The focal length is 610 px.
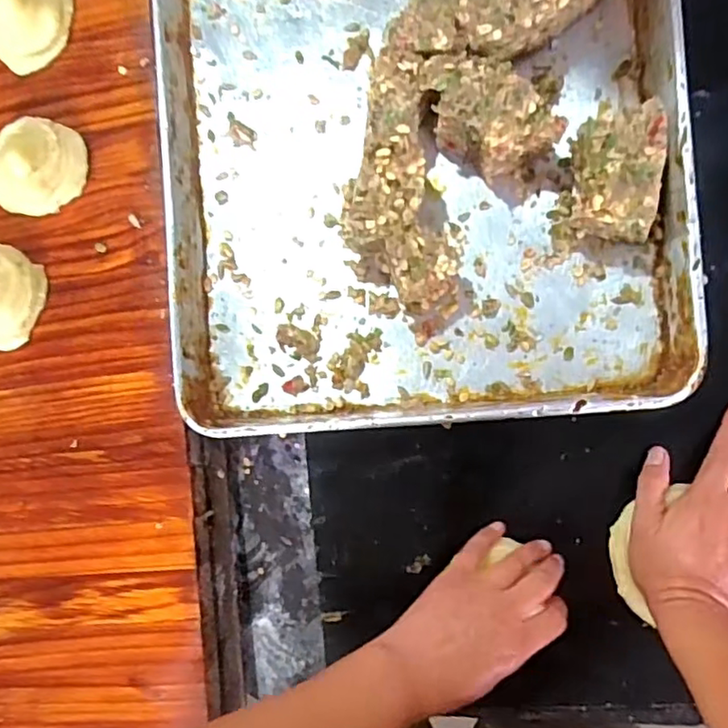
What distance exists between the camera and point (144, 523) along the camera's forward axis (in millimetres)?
510

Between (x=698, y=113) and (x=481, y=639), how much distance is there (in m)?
0.434

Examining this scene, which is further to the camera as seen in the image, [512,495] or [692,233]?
[512,495]

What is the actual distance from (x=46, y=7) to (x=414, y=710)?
2.080ft

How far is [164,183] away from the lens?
51.4 cm

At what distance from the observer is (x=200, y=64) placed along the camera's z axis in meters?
0.562

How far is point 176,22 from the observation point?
1.786ft

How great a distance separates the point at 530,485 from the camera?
0.503m

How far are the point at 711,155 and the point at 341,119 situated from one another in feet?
0.980

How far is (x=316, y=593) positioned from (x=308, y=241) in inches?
12.20

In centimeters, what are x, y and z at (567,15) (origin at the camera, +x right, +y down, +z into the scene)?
(15.5, -26.5, 48.8)

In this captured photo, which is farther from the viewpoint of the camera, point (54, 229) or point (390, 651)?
point (54, 229)

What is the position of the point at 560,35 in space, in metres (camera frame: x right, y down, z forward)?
(0.160, -0.266, 0.518)

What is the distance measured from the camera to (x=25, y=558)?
1.699 ft

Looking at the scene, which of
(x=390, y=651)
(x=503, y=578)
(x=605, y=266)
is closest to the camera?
(x=390, y=651)

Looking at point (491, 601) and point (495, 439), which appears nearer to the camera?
point (491, 601)

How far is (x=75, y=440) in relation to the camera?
526 millimetres

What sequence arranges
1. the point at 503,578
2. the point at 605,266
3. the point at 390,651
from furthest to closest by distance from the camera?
the point at 605,266 > the point at 503,578 > the point at 390,651

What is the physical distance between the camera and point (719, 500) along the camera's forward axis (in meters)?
0.450

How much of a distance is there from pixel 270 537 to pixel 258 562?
0.025 m

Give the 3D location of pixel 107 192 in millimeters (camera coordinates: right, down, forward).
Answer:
(-223, -149, 536)

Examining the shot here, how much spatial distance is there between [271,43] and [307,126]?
84mm

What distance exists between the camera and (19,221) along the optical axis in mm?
548
